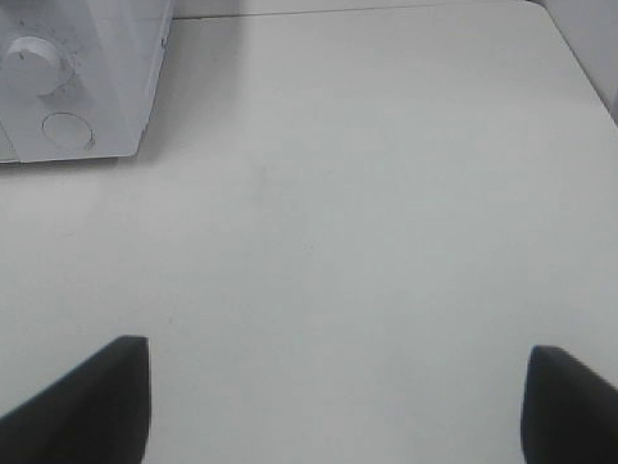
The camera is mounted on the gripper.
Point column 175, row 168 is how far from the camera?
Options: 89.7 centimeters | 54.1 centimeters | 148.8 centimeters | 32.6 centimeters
54.1 centimeters
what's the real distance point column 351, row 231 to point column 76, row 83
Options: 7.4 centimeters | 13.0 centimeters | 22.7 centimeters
22.7 centimeters
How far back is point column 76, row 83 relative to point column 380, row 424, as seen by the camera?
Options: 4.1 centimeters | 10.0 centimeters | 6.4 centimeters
10.0 centimeters
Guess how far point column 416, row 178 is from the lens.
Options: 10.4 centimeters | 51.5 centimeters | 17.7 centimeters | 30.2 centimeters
51.5 centimeters
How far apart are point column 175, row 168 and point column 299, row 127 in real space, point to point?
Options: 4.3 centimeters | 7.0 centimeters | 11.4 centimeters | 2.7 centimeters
11.4 centimeters
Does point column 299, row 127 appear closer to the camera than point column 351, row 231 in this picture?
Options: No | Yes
No
